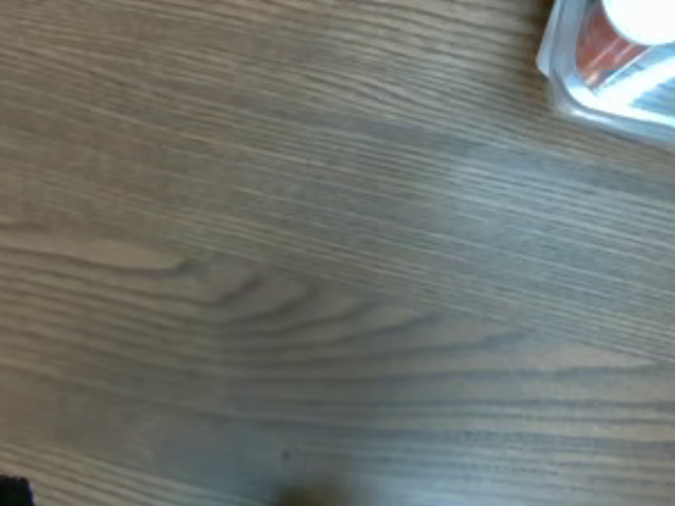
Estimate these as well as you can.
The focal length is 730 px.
the spot at column 358, row 55 camera range = 37.8 cm
line length the spot at column 579, row 154 to the spot at column 358, row 55 = 12.4 cm
the spot at column 448, row 423 depth value = 38.3 cm
the spot at column 534, row 223 camera depth = 37.2 cm
distance the spot at column 448, row 423 to the spot at column 185, row 495 = 14.9 cm
the spot at column 534, row 223 ↔ the spot at column 613, row 196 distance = 4.2 cm
